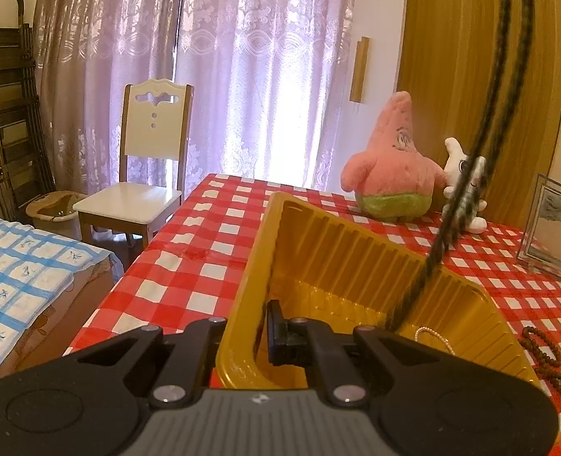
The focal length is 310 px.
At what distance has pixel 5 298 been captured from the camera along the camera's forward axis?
1.683ft

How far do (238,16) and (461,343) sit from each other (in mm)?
1482

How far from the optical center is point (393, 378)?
63 millimetres

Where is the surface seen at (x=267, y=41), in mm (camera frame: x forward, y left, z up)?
(1259, 47, 875)

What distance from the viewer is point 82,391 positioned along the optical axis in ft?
0.17

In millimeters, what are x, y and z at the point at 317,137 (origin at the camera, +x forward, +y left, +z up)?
(1434, -182, 435)

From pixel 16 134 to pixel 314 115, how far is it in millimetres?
1794

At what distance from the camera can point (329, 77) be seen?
1.31 metres

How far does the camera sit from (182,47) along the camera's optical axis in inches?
49.27

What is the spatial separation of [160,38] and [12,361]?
57.63 inches

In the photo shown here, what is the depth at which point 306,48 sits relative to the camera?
1.25m

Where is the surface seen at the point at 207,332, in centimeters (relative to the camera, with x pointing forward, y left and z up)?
(9.4, 2.3, -3.4)

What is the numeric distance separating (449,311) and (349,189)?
296 millimetres

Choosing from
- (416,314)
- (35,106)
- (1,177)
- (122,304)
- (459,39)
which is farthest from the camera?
(35,106)

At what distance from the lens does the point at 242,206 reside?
1.697 feet

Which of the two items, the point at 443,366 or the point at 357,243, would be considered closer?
the point at 443,366

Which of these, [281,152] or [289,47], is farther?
[281,152]

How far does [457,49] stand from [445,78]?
78 mm

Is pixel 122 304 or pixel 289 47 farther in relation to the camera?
pixel 289 47

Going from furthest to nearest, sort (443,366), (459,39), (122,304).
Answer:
(459,39)
(122,304)
(443,366)

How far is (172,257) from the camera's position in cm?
34.7

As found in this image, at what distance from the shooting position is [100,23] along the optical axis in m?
1.17

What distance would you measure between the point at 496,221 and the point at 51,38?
232.0 centimetres
